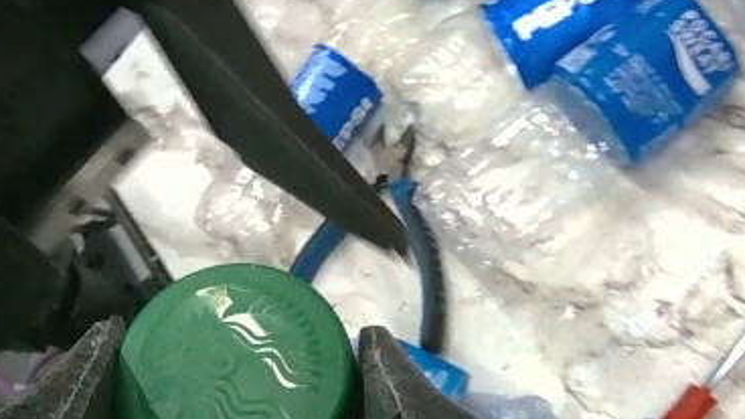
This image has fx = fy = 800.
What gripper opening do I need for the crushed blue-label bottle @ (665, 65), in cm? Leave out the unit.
6.9
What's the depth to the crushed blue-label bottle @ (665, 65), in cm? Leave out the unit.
38.0
